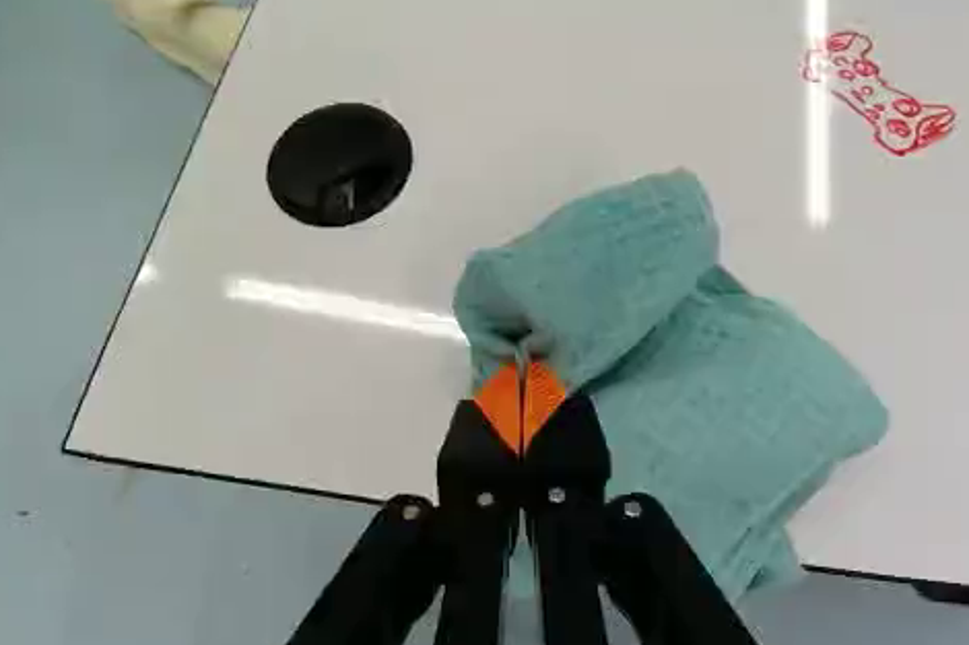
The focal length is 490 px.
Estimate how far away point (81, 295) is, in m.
1.06
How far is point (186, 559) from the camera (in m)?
0.89
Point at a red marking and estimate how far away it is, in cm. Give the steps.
Location: (918, 124)
Endpoints: (821, 45), (933, 142)
Apparent size = sqrt((933 - 821)**2 + (142 - 45)**2) = 148 px
Physical size ~ 9.5 cm
Depth = focal length * physical size / apparent size = 490 * 9.5 / 148 = 31.5 cm
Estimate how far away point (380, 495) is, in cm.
23.8
